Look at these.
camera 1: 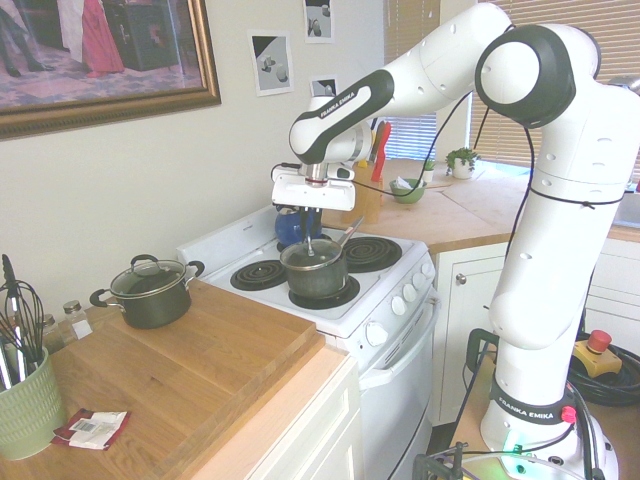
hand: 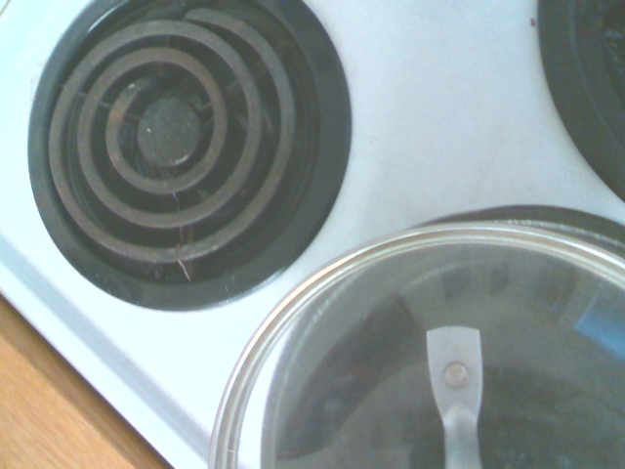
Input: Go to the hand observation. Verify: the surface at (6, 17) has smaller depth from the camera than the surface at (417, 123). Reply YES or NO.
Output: NO
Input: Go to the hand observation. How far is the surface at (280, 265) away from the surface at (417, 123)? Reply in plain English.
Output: Around 9.4 cm, point to point.
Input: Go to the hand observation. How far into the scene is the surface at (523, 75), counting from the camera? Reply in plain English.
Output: Looks like 27.3 cm.
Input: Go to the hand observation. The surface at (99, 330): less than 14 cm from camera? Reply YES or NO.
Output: NO
